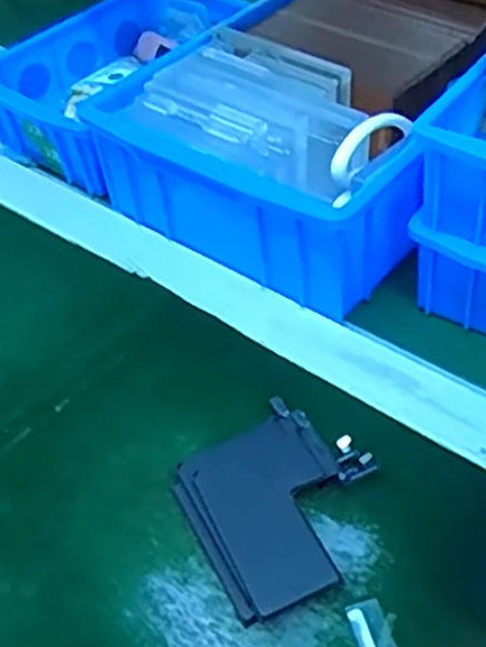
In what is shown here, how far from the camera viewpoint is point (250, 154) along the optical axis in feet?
1.54

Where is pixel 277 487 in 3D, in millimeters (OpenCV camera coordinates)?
(16, 75, 376)

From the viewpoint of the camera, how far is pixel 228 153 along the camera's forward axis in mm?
463

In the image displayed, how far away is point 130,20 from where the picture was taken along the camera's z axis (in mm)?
672

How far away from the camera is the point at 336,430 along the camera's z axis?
0.40 meters

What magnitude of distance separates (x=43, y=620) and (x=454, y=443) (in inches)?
7.91

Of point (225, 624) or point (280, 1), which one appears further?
point (280, 1)

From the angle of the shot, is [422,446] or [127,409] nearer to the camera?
[422,446]

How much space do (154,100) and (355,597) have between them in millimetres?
321

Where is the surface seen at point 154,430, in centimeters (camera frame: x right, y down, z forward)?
(-4.5, 5.4, 41.8)

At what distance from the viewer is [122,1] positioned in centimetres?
66.1

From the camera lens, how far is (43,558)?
1.223 feet

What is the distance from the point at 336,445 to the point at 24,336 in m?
0.19

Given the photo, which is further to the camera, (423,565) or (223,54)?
(223,54)

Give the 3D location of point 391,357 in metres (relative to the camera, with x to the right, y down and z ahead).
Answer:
(0.079, 0.018, 0.439)

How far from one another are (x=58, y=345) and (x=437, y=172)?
0.23 m

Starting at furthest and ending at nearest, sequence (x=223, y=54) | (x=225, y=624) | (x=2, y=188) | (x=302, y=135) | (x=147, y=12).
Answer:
(x=147, y=12), (x=2, y=188), (x=223, y=54), (x=302, y=135), (x=225, y=624)

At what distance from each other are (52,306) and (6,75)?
223 mm

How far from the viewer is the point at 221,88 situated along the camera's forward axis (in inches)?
19.65

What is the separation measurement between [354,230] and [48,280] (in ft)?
0.65

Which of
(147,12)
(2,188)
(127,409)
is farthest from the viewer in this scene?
(147,12)

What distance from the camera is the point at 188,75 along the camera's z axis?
1.687 ft

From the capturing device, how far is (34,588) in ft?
1.19
